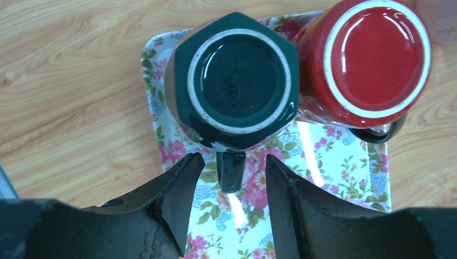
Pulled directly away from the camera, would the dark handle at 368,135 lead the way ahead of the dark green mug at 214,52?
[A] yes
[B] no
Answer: A
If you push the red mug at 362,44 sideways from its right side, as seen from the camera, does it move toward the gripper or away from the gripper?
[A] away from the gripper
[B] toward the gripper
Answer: B
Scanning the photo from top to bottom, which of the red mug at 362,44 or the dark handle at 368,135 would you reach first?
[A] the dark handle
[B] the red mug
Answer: B
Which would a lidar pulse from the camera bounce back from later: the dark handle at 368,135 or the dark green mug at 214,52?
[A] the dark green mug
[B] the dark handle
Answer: B
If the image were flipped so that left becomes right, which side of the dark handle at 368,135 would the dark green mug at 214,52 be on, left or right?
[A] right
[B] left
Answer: A
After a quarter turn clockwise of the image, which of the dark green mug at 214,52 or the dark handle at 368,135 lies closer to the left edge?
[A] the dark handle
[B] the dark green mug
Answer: A
